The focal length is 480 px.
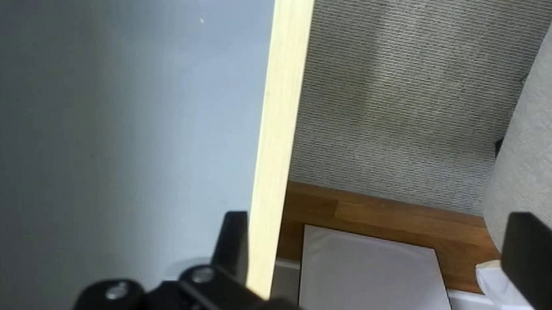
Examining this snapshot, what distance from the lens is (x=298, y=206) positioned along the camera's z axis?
4.127ft

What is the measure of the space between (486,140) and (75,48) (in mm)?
934

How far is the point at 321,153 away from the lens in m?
1.174

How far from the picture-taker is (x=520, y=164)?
0.758m

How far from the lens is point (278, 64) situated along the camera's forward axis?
0.320 meters

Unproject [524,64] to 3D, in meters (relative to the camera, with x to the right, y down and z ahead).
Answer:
(0.535, -0.195, 1.025)

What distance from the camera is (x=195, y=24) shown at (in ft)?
1.635

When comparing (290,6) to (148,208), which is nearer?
(290,6)

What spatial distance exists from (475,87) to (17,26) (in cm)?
90.4

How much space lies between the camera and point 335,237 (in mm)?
1278

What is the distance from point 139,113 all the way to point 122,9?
11.3cm

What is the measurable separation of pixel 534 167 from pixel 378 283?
0.559m

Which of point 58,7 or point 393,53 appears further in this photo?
point 393,53

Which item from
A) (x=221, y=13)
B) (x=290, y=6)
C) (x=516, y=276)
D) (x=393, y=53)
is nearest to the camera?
(x=516, y=276)

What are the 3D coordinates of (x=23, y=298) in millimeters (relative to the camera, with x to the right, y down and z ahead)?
(-365, 207, 684)

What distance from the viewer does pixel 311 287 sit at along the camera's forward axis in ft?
3.657

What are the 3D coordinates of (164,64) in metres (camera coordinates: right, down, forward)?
(-0.120, -0.097, 0.519)

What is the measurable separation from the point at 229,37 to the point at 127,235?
0.298m

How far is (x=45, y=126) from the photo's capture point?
565 mm

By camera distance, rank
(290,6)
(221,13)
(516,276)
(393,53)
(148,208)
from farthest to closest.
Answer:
(393,53) → (148,208) → (221,13) → (290,6) → (516,276)

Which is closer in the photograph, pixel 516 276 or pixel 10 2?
pixel 516 276

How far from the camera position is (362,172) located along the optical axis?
1.197 metres

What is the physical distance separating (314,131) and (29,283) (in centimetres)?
69.1
